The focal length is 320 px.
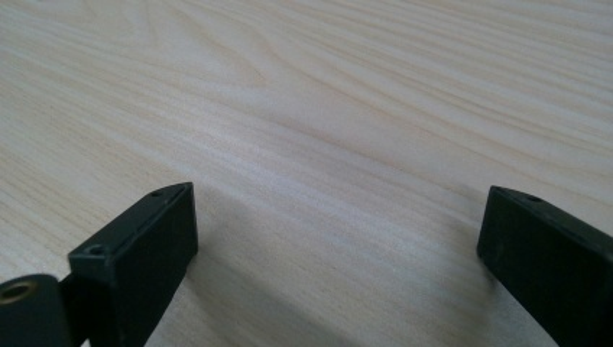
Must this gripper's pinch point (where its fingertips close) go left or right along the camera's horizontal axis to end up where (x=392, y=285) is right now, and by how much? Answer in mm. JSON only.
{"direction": "right", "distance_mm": 17}

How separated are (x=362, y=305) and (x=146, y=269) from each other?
60 mm

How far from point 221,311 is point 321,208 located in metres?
0.043

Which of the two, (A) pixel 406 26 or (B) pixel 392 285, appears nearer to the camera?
(B) pixel 392 285

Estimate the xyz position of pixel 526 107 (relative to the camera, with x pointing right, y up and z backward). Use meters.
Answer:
(0.088, 0.026, -0.125)

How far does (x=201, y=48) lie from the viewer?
14.1cm

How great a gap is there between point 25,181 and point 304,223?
9.9 centimetres

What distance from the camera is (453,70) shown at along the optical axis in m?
0.134

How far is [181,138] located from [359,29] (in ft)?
0.309

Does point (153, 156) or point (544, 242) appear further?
point (153, 156)

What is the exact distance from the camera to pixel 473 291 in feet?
0.304

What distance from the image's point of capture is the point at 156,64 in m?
0.136

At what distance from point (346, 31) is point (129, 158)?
4.25 inches

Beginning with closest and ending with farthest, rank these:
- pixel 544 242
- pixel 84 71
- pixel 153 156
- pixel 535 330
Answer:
pixel 544 242, pixel 535 330, pixel 153 156, pixel 84 71

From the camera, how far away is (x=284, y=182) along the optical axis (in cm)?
11.0

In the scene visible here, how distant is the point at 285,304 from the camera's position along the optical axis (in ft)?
0.299

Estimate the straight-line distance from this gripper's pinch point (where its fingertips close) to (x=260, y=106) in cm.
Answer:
4.5

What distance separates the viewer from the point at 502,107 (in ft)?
0.409

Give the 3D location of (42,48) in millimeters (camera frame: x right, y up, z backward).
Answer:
(-119, 56, -141)

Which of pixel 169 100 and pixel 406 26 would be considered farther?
pixel 406 26

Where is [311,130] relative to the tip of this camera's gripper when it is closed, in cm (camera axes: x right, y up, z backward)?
(-0.7, 2.3, -0.7)

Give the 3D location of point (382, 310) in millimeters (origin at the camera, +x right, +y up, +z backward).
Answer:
(22, -40, -90)

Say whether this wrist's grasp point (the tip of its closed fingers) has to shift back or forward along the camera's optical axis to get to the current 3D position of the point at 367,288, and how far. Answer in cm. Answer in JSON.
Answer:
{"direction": "back", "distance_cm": 1.9}

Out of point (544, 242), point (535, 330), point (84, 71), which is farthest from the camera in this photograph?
point (84, 71)

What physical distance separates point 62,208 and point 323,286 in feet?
0.297

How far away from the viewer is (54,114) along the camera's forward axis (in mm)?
123

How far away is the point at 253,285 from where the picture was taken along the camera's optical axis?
94 mm
